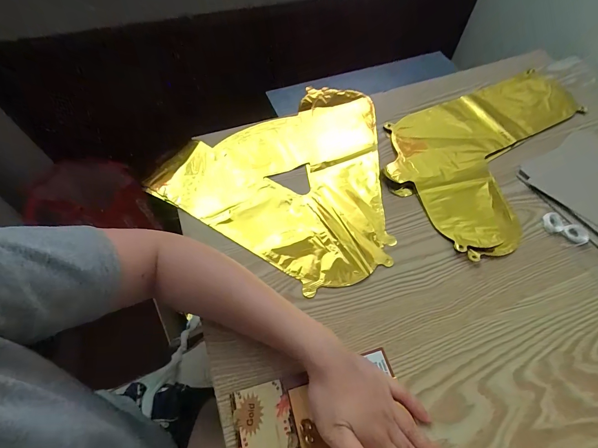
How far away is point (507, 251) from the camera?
1.264 ft

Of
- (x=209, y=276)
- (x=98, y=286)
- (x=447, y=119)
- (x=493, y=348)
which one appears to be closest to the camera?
(x=98, y=286)

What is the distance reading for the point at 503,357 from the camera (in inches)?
12.62

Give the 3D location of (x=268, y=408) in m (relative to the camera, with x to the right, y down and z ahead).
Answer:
(-0.029, 0.176, 0.288)

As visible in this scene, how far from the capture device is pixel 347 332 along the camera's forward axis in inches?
13.02

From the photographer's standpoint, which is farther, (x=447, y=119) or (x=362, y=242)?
(x=447, y=119)

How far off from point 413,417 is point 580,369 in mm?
194

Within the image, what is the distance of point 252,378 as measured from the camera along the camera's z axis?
303mm

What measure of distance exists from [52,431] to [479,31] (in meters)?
1.243

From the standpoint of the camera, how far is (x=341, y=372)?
25.6 centimetres

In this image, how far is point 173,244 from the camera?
31.2cm

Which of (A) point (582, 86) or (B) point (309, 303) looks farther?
(A) point (582, 86)

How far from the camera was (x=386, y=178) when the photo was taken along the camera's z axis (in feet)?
1.447

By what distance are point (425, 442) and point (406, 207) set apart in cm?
27.0

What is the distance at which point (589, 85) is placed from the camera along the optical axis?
0.582 metres

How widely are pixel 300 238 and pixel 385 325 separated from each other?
14.5 cm

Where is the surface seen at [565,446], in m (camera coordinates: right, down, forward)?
(0.248, 0.208, 0.281)

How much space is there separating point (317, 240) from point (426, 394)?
0.658 feet

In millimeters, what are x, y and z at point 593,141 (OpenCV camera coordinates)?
(483, -135, 494)

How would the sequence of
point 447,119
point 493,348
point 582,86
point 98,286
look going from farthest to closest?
point 582,86
point 447,119
point 493,348
point 98,286

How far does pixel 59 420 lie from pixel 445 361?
0.336 m

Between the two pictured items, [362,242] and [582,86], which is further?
[582,86]

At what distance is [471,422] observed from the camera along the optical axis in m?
0.290
